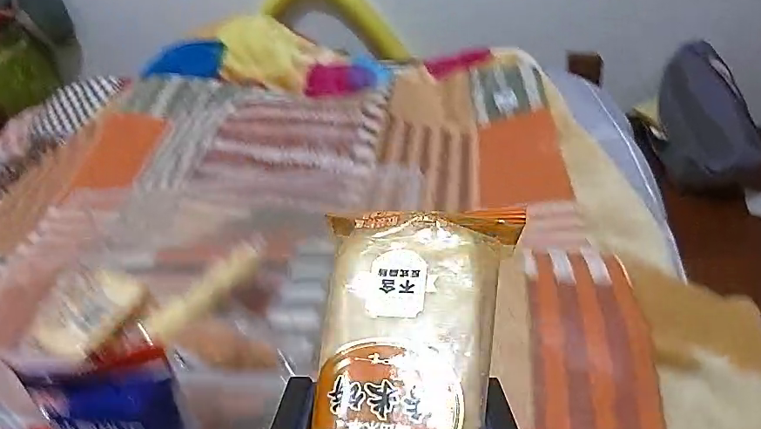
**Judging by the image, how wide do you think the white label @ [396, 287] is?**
0.012 m

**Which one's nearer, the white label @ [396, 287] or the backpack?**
the white label

